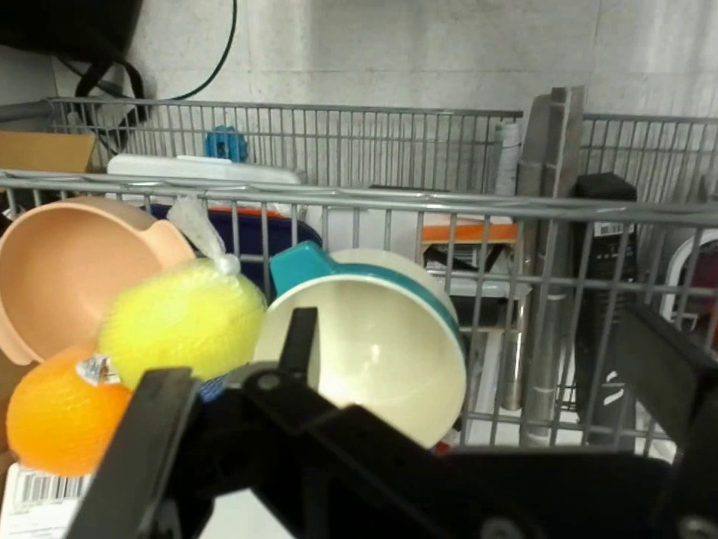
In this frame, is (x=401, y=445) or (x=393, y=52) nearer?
(x=401, y=445)

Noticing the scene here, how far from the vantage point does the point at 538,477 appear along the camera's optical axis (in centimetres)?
8.9

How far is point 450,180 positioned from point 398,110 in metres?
0.15

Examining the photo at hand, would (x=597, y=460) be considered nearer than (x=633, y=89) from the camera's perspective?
Yes

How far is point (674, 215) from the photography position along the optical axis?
31.2 cm

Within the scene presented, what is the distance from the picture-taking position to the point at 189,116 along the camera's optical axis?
0.98 meters

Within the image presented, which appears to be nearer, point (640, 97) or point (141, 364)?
point (141, 364)

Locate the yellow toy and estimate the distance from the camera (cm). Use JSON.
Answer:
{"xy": [187, 319], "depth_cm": 26.8}

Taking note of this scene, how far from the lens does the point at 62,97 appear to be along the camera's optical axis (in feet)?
3.35

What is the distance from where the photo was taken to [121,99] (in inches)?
40.62

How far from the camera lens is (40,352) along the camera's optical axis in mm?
352

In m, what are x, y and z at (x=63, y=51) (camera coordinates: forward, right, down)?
(0.919, -0.487, -0.361)

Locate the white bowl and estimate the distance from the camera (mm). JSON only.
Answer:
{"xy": [388, 360], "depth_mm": 327}

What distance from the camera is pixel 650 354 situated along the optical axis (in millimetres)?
141

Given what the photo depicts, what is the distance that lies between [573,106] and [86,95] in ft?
2.81

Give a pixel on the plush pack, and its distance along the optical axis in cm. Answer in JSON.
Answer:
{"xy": [133, 360], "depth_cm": 26.8}

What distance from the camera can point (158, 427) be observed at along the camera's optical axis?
9.9cm

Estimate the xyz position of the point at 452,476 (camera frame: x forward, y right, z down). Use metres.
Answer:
(0.078, 0.013, 0.030)

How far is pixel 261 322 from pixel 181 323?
45 mm

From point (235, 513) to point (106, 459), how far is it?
266 mm

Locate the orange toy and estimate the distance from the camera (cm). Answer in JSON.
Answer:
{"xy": [63, 418], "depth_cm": 27.9}
